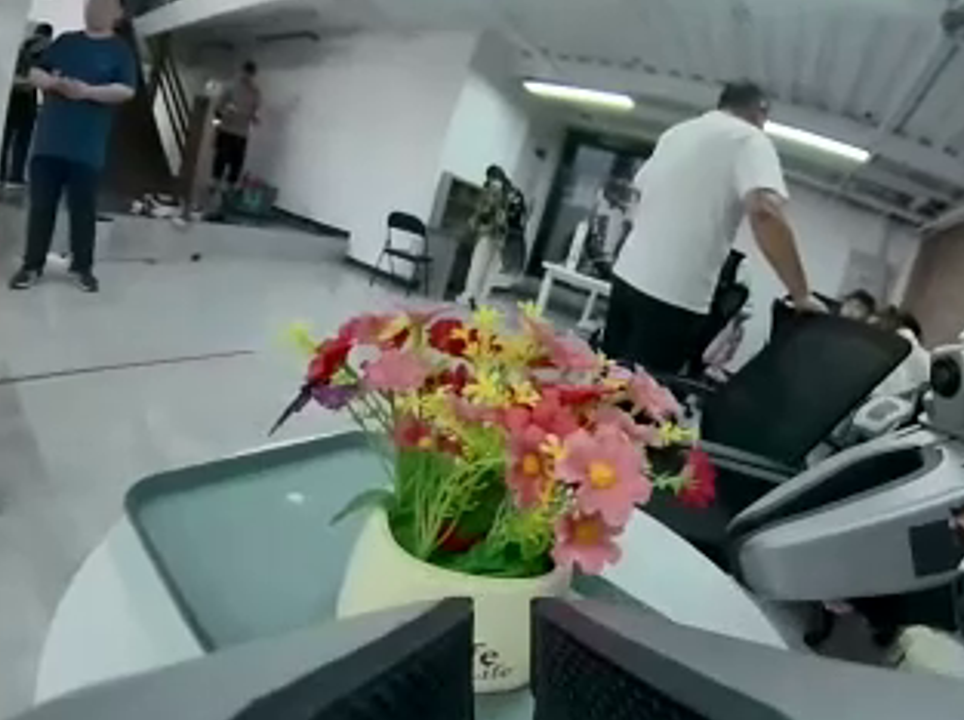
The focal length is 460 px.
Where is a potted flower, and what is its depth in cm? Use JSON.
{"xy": [528, 447], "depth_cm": 15.9}
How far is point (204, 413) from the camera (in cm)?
158.4
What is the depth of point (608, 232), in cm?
293.2
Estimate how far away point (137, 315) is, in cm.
212.2
